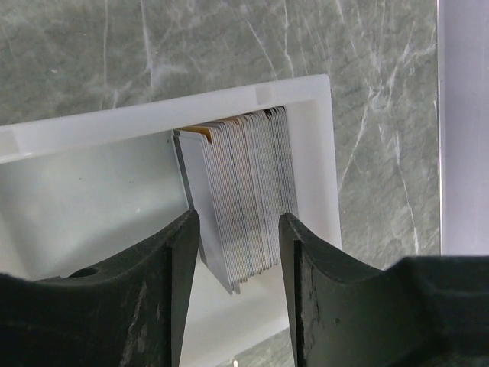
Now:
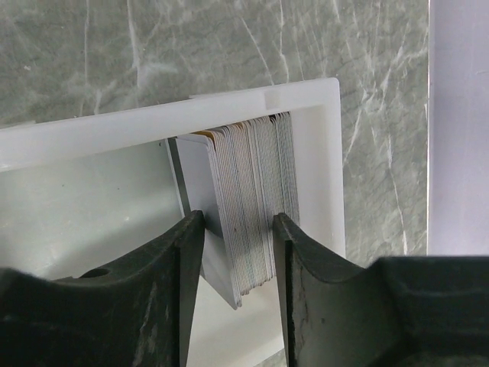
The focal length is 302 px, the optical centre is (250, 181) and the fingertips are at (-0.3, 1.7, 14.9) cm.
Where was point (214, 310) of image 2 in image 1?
[213, 296]
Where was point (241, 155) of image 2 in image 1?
[238, 149]
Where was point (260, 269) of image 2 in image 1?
[259, 259]
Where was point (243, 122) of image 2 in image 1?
[238, 118]
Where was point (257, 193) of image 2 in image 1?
[254, 185]
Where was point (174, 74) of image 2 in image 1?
[185, 75]
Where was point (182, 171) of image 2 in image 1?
[184, 166]
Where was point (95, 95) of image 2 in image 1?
[112, 95]
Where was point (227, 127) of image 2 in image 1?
[223, 122]
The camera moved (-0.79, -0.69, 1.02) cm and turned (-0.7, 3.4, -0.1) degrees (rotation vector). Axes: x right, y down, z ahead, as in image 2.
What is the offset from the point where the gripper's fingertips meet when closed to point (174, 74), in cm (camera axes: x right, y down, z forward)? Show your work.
Match in image 1: (185, 75)
Lens distortion: small
Corrected for the turn = (185, 75) rotated by (0.7, -3.4, 0.1) degrees = (166, 69)
Disparity in x = 166 - 174 = -8 px, too small to triangulate
Depth by eye ≈ 16.9 cm
Right of the camera = (x - centre x) * depth / focal length = (174 - 250) * 16.9 / 302 = -4.3 cm
Down from the camera = (y - centre y) * depth / focal length = (74 - 181) * 16.9 / 302 = -6.0 cm
Offset = (right, down, depth) - fingertips = (-4.3, -6.0, 16.9) - (-0.3, 1.7, 14.9) = (-4.0, -7.7, 2.0) cm
If I closed now, would that point be between the fingertips? no
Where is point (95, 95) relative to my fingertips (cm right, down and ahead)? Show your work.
Match in image 1: (112, 95)
Lens distortion: small
Corrected for the turn = (112, 95) rotated by (0.7, -3.4, 0.1) degrees = (89, 88)
Disparity in y = 88 - 95 = -7 px, too small to triangulate
Depth by eye ≈ 15.2 cm
Right of the camera = (x - centre x) * depth / focal length = (95 - 250) * 15.2 / 302 = -7.8 cm
Down from the camera = (y - centre y) * depth / focal length = (95 - 181) * 15.2 / 302 = -4.3 cm
Offset = (right, down, depth) - fingertips = (-7.8, -4.3, 15.2) - (-0.3, 1.7, 14.9) = (-7.5, -6.0, 0.3) cm
If I closed now, would that point be between the fingertips? no
